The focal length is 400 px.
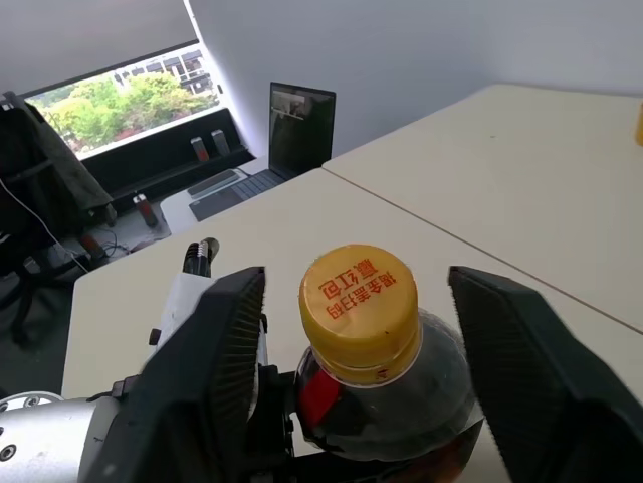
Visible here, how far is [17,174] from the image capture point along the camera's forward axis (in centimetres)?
110.3

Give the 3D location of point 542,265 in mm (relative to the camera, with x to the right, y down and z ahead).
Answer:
(179, 18, 310)

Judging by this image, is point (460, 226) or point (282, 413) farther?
point (460, 226)

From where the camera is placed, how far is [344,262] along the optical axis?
9.7 cm

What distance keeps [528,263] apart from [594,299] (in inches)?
2.14

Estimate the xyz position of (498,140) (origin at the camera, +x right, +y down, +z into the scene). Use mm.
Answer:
(233, -129, 498)

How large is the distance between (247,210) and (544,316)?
0.48 metres

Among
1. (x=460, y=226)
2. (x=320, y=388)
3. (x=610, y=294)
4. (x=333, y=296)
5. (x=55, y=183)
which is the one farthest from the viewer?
(x=55, y=183)

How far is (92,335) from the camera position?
398 millimetres

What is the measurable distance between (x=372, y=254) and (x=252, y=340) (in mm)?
35

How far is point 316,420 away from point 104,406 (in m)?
0.09

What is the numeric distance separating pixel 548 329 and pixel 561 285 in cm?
26.2

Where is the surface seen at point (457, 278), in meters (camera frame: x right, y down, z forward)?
(0.036, 0.009, 0.100)

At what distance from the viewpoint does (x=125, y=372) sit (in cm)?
34.2

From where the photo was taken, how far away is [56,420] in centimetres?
14.4

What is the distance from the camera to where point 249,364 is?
0.09m

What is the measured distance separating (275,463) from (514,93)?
65.0 centimetres

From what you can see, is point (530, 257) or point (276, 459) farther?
point (530, 257)

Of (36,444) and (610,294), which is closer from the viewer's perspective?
(36,444)

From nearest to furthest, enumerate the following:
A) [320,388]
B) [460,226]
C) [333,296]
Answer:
[333,296] → [320,388] → [460,226]

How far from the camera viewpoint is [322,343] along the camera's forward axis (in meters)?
0.09

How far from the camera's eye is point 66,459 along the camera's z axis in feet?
0.44

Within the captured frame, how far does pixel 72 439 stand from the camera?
0.14 m
